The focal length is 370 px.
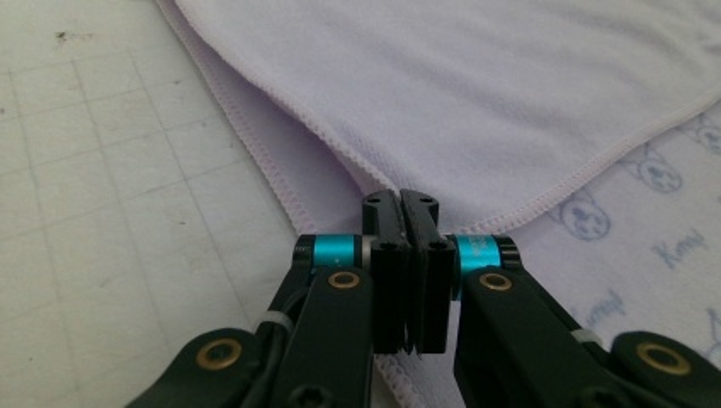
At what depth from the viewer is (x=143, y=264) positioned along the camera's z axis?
103 mm

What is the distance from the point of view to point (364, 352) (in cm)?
5.4

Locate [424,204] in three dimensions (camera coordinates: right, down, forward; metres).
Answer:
(0.016, 0.001, 0.093)

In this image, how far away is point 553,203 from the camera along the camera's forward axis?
140mm

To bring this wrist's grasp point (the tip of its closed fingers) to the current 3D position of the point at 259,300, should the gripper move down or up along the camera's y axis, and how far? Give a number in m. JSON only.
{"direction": "down", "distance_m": 0.021}

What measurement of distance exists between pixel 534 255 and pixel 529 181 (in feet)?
0.115

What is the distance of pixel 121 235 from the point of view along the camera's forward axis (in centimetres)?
10.6

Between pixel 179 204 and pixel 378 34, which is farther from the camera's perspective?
pixel 378 34

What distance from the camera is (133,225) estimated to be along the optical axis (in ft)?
0.356

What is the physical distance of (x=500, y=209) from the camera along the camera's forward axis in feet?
0.397

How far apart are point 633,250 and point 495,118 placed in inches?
2.92

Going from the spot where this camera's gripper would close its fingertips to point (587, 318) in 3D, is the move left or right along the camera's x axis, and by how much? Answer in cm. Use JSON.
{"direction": "right", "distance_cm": 6.2}

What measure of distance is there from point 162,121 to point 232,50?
0.044 m

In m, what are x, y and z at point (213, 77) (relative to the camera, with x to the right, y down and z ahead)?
(-0.059, -0.050, 0.148)

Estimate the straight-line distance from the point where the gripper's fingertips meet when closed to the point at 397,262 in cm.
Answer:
3.6

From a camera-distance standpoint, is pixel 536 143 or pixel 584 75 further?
pixel 584 75

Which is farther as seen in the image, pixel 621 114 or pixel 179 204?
pixel 621 114

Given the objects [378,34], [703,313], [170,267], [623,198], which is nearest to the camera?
[170,267]

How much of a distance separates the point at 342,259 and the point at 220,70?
0.111 m

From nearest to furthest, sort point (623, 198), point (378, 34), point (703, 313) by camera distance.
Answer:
point (703, 313) → point (623, 198) → point (378, 34)

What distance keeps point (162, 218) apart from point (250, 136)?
0.138 feet

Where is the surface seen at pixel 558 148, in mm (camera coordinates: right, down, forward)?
(87, -23, 159)

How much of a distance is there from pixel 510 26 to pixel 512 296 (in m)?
0.191

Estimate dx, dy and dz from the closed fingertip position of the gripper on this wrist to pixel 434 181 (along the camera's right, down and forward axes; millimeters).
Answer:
(14, -14, 10)

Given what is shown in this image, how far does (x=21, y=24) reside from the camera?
0.147 metres

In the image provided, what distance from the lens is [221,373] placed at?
0.052m

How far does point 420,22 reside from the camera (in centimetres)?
19.1
